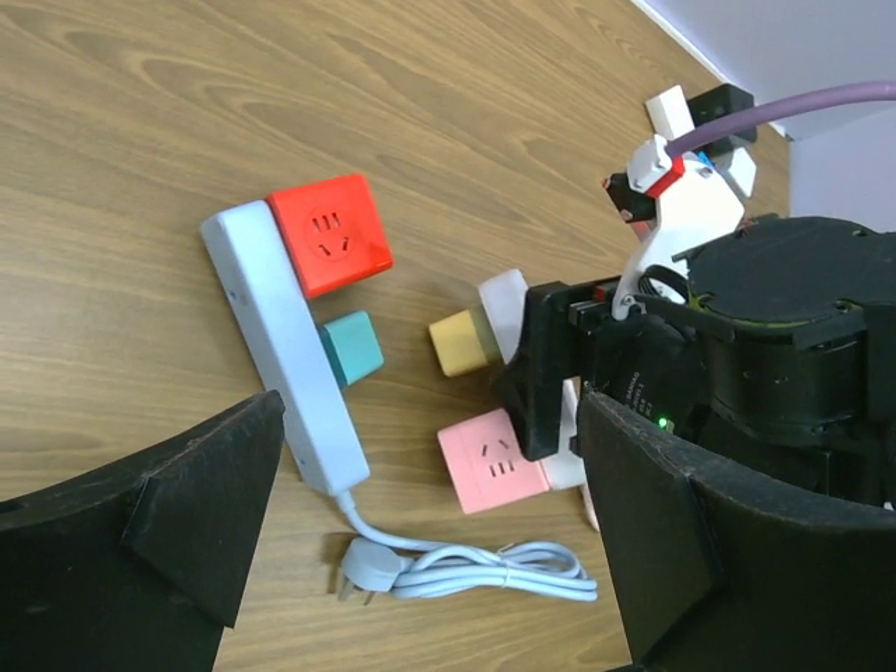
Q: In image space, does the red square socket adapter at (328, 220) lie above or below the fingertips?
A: Above.
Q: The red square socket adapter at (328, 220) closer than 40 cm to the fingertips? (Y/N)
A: Y.
